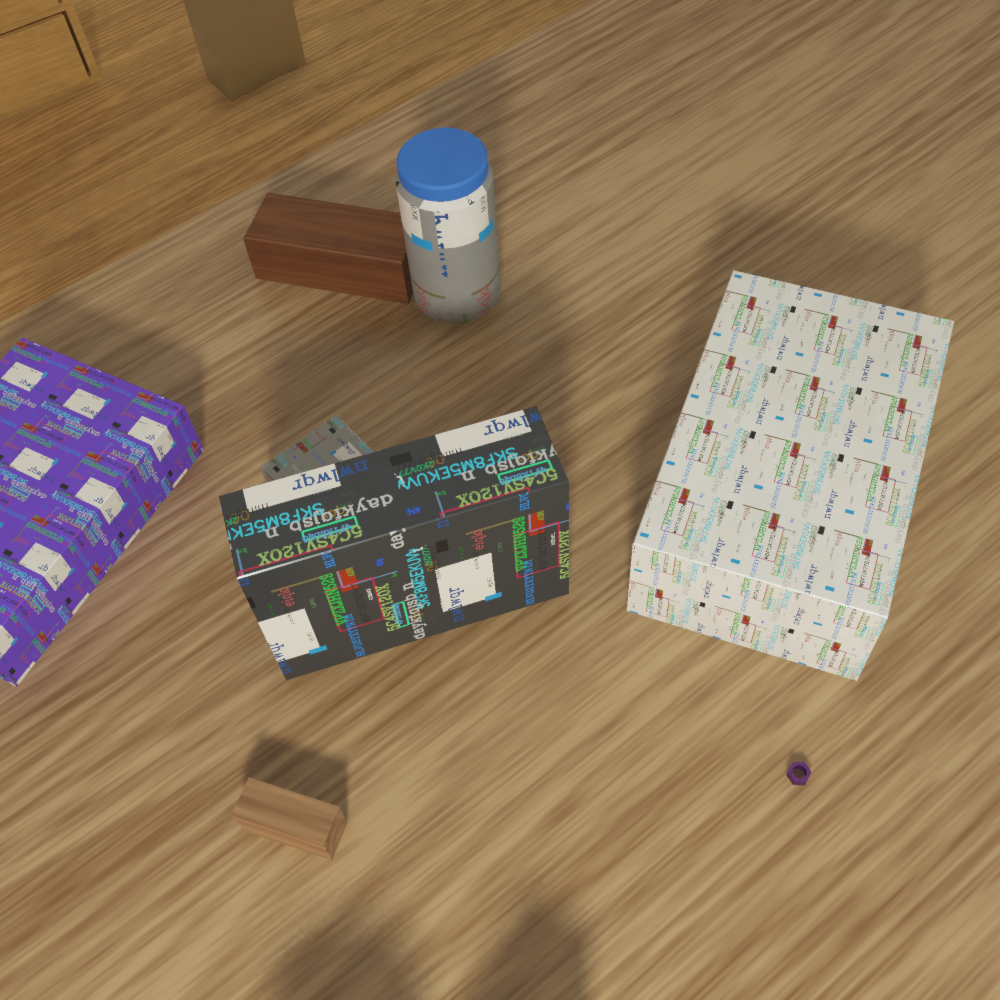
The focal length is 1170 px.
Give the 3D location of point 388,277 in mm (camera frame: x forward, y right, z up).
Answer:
(952, -91, 181)

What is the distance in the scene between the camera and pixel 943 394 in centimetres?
89.7

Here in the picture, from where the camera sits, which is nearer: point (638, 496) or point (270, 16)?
point (638, 496)

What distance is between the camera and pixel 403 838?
2.394 ft

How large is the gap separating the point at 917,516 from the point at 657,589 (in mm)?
213

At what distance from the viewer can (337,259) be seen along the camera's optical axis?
95.0cm

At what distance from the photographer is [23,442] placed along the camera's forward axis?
843mm

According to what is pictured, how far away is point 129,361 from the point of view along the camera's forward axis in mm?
956

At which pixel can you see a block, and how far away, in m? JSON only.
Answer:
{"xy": [290, 818], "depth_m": 0.709}

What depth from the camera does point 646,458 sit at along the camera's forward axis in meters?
0.88

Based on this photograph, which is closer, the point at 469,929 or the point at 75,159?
the point at 469,929

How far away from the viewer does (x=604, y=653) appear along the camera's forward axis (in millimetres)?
792

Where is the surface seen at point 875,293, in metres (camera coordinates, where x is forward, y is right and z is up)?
(0.956, 0.307, 0.169)

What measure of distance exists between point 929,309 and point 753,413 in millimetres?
258

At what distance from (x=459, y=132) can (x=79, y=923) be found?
0.60 metres

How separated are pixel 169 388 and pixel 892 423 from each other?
55.1 cm

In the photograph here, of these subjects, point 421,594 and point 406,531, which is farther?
point 421,594

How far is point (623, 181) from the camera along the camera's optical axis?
1.04m
